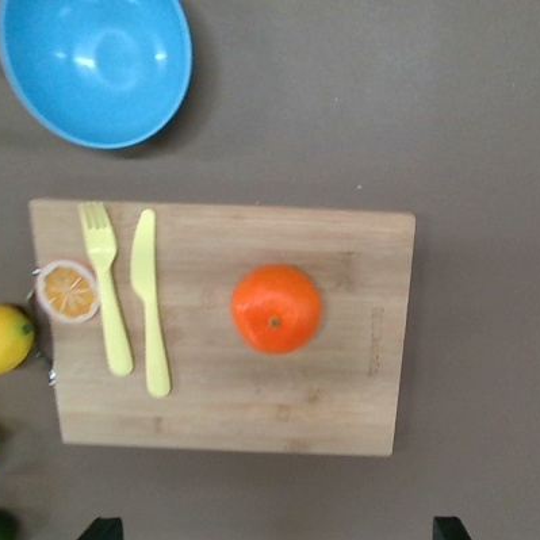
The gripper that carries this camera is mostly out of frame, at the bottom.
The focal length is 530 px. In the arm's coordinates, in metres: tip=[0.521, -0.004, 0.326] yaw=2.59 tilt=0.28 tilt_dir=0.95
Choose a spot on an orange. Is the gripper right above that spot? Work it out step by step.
Orange: at (276, 303)
Going straight down, the gripper lands at: (306, 279)
Offset right in the image ≈ -0.023 m
Offset up in the image ≈ -0.013 m
Image right, in the arm's axes = (cos(yaw), sin(yaw)) = (cos(2.59), sin(2.59)) = (-0.852, 0.524)
Image up, in the arm's axes = (-sin(yaw), cos(yaw)) = (-0.524, -0.852)
Move = offset right * image right + offset up * image up = -0.023 * (-0.852, 0.524) + (-0.013) * (-0.524, -0.852) = (0.026, -0.001) m
Target = tip + move = (0.521, -0.004) + (0.026, -0.001) = (0.547, -0.005) m
Length of the move = sqrt(0.026^2 + (-0.001)^2) = 0.026 m
Lined up (within 0.02 m)? 0.026 >= 0.02, so no
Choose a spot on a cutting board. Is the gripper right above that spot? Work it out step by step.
Cutting board: at (325, 398)
Going straight down, the gripper lands at: (306, 279)
Offset right in the image ≈ 0.014 m
Offset up in the image ≈ -0.126 m
Image right, in the arm's axes = (cos(yaw), sin(yaw)) = (cos(2.59), sin(2.59)) = (-0.852, 0.524)
Image up, in the arm's axes = (-sin(yaw), cos(yaw)) = (-0.524, -0.852)
Move = offset right * image right + offset up * image up = 0.014 * (-0.852, 0.524) + (-0.126) * (-0.524, -0.852) = (0.054, 0.115) m
Target = tip + move = (0.521, -0.004) + (0.054, 0.115) = (0.575, 0.111) m
Length of the move = sqrt(0.054^2 + 0.115^2) = 0.127 m
Lined up (within 0.02 m)? 0.127 >= 0.02, so no
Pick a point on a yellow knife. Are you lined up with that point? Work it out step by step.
Yellow knife: at (144, 283)
Going straight down, the gripper lands at: (306, 279)
Offset right in the image ≈ -0.145 m
Offset up in the image ≈ -0.008 m
Image right, in the arm's axes = (cos(yaw), sin(yaw)) = (cos(2.59), sin(2.59)) = (-0.852, 0.524)
Image up, in the arm's axes = (-sin(yaw), cos(yaw)) = (-0.524, -0.852)
Move = offset right * image right + offset up * image up = -0.145 * (-0.852, 0.524) + (-0.008) * (-0.524, -0.852) = (0.128, -0.069) m
Target = tip + move = (0.521, -0.004) + (0.128, -0.069) = (0.649, -0.073) m
Length of the move = sqrt(0.128^2 + (-0.069)^2) = 0.145 m
Lined up (within 0.02 m)? 0.145 >= 0.02, so no
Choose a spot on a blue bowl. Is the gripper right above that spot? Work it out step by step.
Blue bowl: at (99, 68)
Going straight down, the gripper lands at: (306, 279)
Offset right in the image ≈ -0.161 m
Offset up in the image ≈ 0.166 m
Image right, in the arm's axes = (cos(yaw), sin(yaw)) = (cos(2.59), sin(2.59)) = (-0.852, 0.524)
Image up, in the arm's axes = (-sin(yaw), cos(yaw)) = (-0.524, -0.852)
Move = offset right * image right + offset up * image up = -0.161 * (-0.852, 0.524) + 0.166 * (-0.524, -0.852) = (0.050, -0.226) m
Target = tip + move = (0.521, -0.004) + (0.050, -0.226) = (0.571, -0.230) m
Length of the move = sqrt(0.050^2 + (-0.226)^2) = 0.231 m
Lined up (within 0.02 m)? 0.231 >= 0.02, so no
